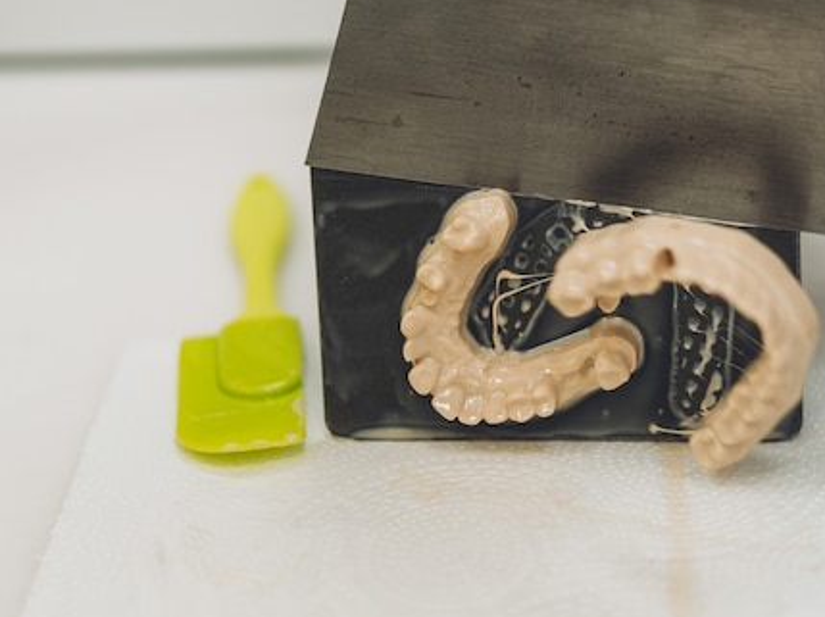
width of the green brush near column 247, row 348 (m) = 0.036
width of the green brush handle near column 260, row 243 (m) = 0.017
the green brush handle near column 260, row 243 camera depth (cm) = 70.6
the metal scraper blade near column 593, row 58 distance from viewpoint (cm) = 58.5
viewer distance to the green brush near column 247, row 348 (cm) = 64.9
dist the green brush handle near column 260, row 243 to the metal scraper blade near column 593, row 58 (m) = 0.173
